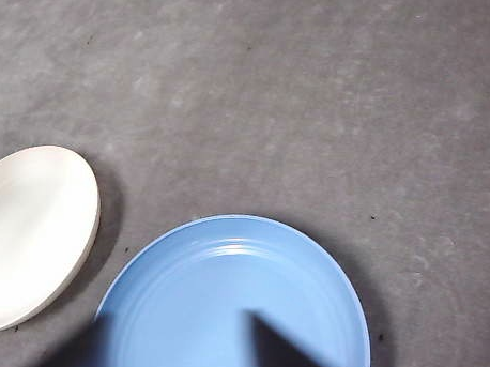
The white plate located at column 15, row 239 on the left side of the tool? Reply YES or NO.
YES
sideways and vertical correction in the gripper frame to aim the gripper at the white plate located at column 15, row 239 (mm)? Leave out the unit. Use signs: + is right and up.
[-159, -130]
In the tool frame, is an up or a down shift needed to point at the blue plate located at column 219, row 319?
down
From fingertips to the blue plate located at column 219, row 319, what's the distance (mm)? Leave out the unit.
236
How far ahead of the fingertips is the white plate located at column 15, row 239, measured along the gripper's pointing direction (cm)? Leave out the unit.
33.7
